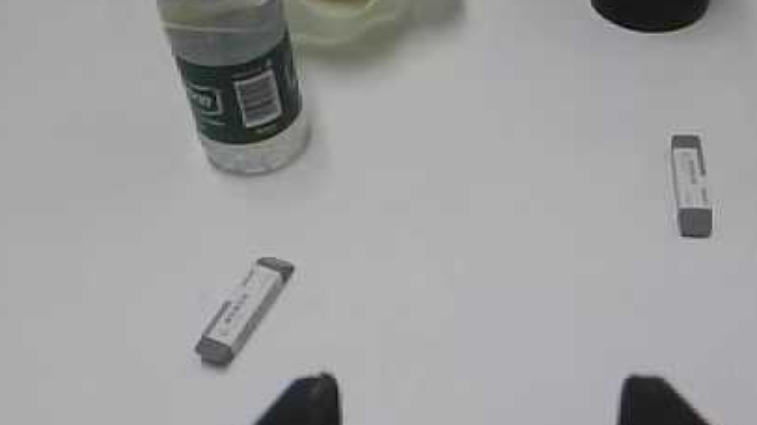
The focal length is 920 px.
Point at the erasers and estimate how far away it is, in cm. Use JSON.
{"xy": [245, 310], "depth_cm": 43.0}
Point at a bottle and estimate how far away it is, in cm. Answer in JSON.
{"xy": [233, 43], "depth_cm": 44.3}
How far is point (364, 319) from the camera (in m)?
0.44
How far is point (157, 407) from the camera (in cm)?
40.7
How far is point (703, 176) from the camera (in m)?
0.48
